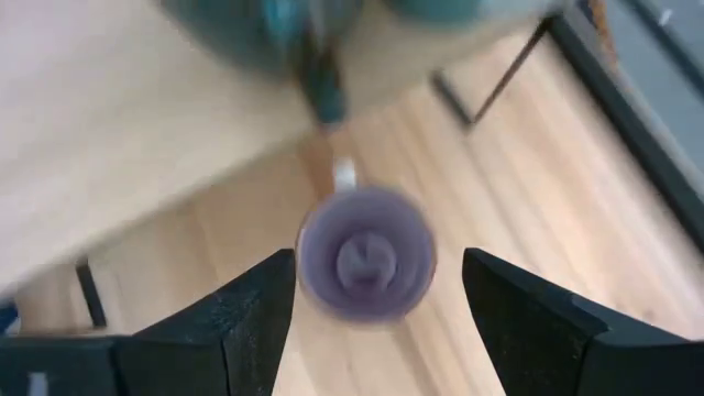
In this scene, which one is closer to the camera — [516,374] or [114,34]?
[516,374]

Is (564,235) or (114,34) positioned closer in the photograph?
(114,34)

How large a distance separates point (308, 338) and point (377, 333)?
59 millimetres

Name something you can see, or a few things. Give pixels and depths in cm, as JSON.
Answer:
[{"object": "mug", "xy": [365, 255], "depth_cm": 23.2}]

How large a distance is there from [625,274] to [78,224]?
398 millimetres

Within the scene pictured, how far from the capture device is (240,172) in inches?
7.71

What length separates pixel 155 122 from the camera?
0.204m

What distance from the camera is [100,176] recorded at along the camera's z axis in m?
0.196

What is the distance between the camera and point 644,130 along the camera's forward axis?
0.321 metres

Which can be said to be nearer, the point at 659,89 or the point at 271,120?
the point at 271,120

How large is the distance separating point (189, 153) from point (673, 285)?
385 mm

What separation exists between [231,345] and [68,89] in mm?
231

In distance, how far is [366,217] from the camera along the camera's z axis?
0.239m

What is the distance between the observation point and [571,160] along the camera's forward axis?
0.329 metres

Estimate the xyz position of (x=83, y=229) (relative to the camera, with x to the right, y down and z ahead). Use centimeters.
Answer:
(-14.0, 1.6, 18.7)

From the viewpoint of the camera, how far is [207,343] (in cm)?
5.5

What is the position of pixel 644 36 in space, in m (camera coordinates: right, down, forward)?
(0.294, -0.161, 0.351)

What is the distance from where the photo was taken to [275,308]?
85 millimetres
